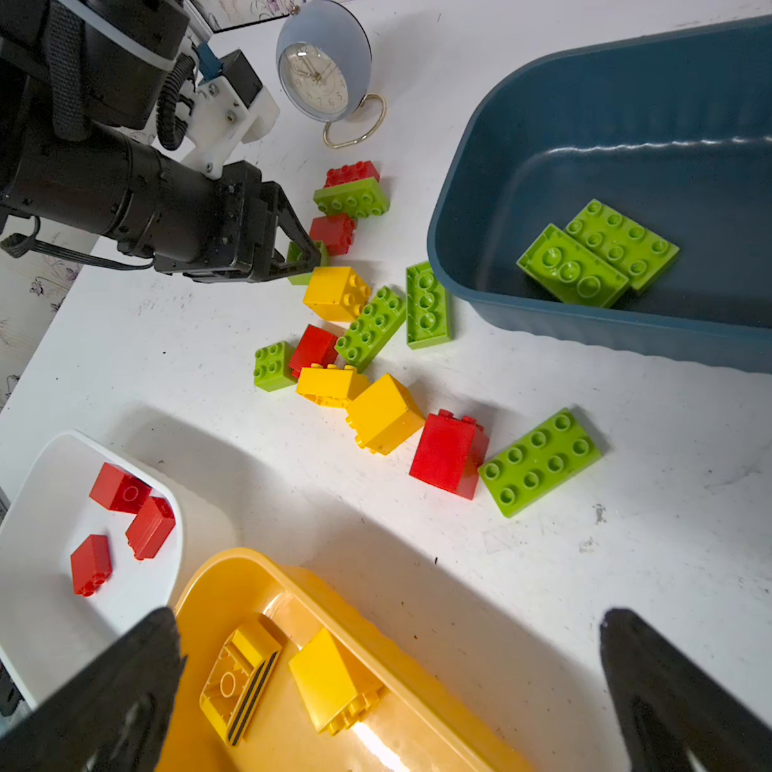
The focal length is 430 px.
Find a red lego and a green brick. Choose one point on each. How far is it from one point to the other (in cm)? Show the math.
Red lego: at (453, 443), depth ≈ 25.5 cm
Green brick: at (556, 448), depth ≈ 24.7 cm
Difference in the image plane ≈ 5.7 cm
Depth difference = 25.5 - 24.7 = 0.8 cm
Straight-line distance = sqrt(difference in the image plane^2 + depth difference^2) = sqrt(5.7^2 + 0.8^2) = 5.8 cm
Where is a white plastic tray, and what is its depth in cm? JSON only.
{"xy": [50, 628], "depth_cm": 37.6}
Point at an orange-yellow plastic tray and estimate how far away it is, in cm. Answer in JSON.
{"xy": [230, 593], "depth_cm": 28.8}
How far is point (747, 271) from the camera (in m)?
0.239
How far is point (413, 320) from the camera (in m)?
0.324
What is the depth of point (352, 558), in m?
0.296
